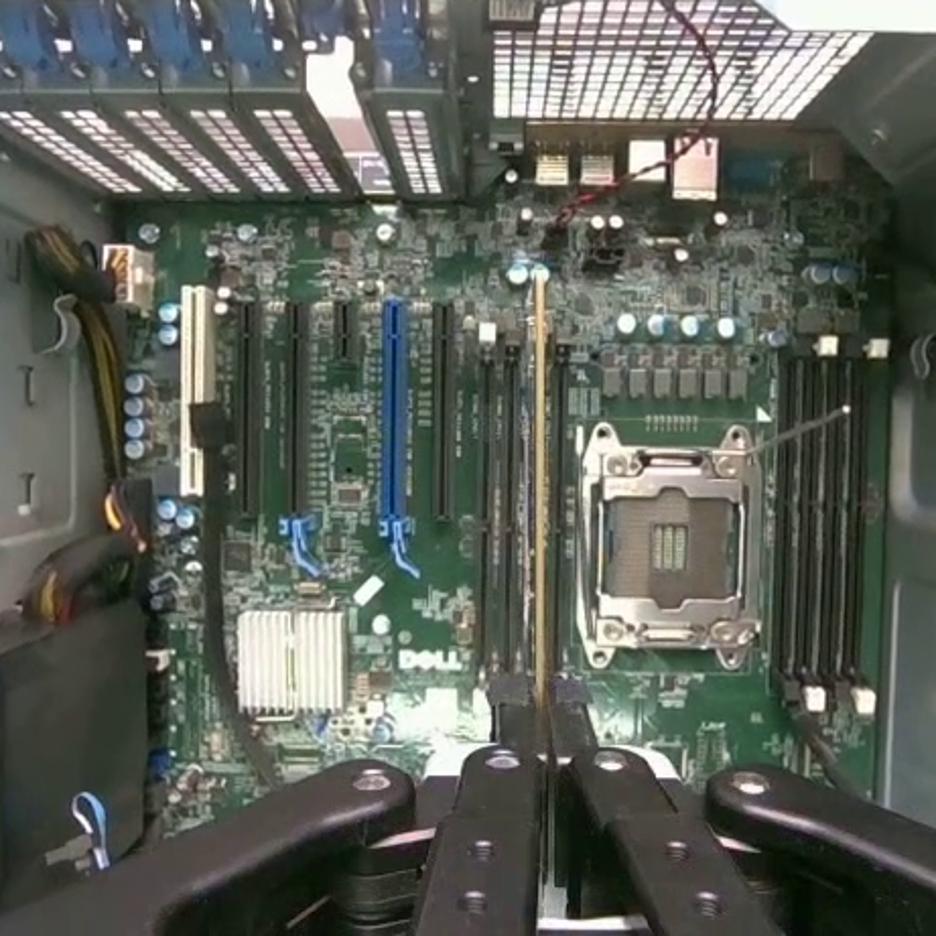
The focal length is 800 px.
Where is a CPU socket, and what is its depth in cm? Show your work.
Pixel: (669, 549)
Opposite edges: (669, 447), (669, 648)
Apparent size = 648 − 447 = 201 px
Physical size ≈ 8.4 cm
Depth = focal length × physical size / apparent size = 800 × 8.4 / 201 = 33.4 cm
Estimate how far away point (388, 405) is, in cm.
32.9
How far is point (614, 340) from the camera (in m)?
0.336
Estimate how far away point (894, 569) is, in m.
0.331
